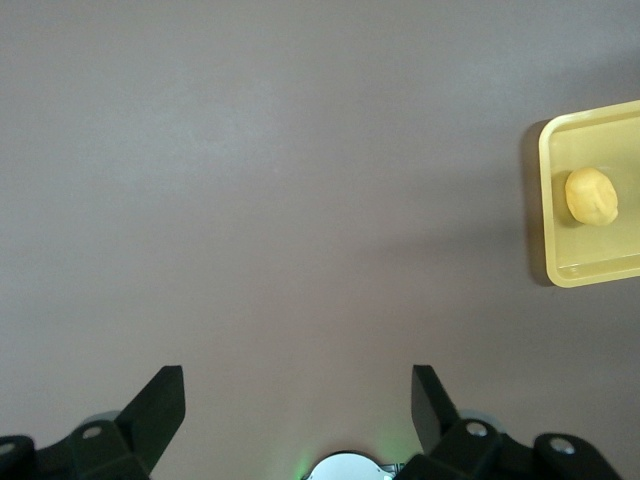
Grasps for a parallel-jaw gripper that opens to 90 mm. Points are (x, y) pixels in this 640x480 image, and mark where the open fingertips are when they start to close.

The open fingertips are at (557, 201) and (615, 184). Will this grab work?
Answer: Yes

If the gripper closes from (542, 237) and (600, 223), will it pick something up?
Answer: No

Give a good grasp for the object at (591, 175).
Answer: [[557, 207], [616, 186]]

